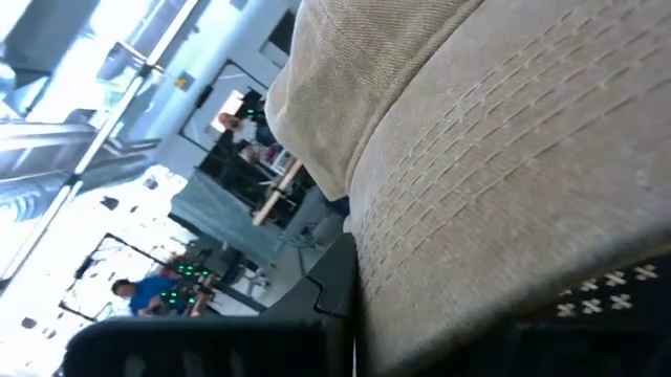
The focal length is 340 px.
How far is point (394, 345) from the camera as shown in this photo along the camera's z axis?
2.58 inches

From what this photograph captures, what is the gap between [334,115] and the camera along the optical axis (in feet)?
0.455

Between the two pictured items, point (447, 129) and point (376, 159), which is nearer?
point (447, 129)

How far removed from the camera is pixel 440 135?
8.3 centimetres

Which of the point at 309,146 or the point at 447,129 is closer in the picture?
the point at 447,129

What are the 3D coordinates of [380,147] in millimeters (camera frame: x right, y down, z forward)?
(13, -14, 109)

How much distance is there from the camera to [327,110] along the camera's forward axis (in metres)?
0.140

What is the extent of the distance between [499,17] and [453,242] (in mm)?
61

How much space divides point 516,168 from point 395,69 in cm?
6.5

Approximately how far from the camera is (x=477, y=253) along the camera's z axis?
0.062m

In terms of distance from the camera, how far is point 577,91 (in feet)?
0.205

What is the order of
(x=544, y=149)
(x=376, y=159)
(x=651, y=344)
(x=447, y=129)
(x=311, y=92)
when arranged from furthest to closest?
1. (x=311, y=92)
2. (x=376, y=159)
3. (x=447, y=129)
4. (x=544, y=149)
5. (x=651, y=344)

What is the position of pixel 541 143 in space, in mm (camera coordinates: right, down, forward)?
(38, -9, 63)

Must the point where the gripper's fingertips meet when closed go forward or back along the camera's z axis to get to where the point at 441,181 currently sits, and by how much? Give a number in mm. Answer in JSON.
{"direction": "back", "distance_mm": 33}

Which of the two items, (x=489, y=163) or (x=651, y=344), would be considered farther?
(x=489, y=163)

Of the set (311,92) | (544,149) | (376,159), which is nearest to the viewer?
(544,149)

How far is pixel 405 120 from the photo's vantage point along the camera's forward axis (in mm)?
101

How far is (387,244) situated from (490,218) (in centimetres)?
2.5

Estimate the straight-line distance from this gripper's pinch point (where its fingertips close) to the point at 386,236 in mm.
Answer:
28

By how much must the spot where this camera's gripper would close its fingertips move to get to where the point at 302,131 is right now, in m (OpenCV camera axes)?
(-0.026, -0.046, 0.044)

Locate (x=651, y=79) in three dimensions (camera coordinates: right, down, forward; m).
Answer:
(0.051, -0.018, 0.055)

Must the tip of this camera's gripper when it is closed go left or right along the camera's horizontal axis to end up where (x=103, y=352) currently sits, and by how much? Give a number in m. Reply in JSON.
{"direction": "left", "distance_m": 0.035}

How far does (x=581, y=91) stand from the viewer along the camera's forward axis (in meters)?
0.062

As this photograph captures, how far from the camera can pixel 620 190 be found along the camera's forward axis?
0.168 feet
